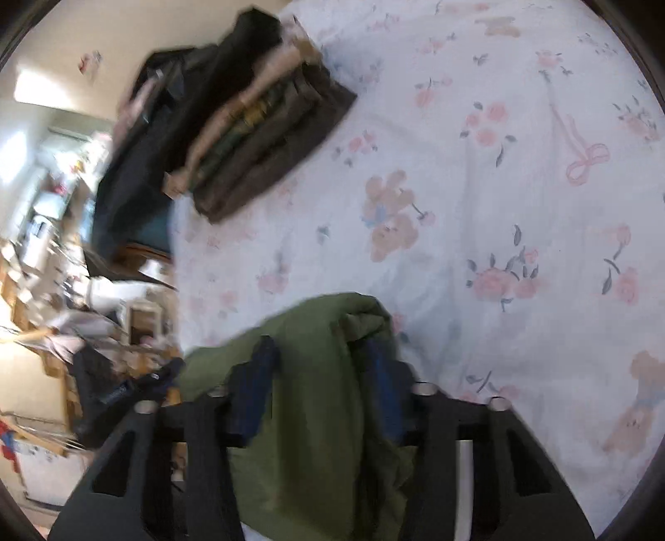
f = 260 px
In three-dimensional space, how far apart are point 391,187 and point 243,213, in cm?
22.9 cm

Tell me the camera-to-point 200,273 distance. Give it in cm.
40.6 cm

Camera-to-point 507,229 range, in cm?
12.7 cm

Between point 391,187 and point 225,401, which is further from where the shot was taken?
Point 391,187

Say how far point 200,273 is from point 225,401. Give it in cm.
38.1 cm

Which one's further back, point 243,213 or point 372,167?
Point 243,213

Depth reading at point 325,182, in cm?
24.8 cm

